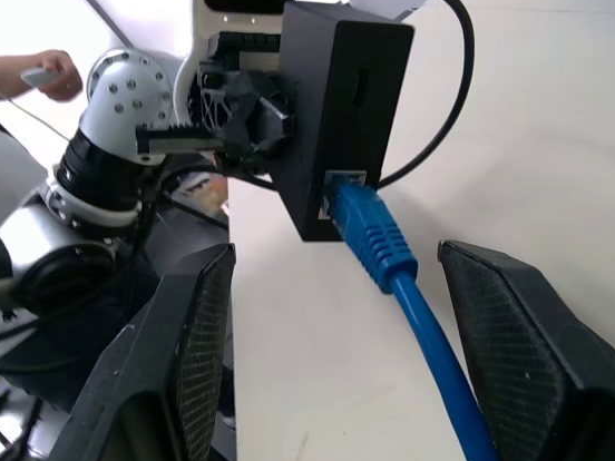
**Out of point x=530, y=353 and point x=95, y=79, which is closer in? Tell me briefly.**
Point x=530, y=353 is the nearer one.

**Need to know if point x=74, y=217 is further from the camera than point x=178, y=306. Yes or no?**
yes

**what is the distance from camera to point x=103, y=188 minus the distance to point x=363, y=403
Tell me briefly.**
60mm more distance.

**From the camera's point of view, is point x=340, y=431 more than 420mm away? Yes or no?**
no

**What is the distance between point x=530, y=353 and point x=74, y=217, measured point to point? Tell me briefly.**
roughly 299mm

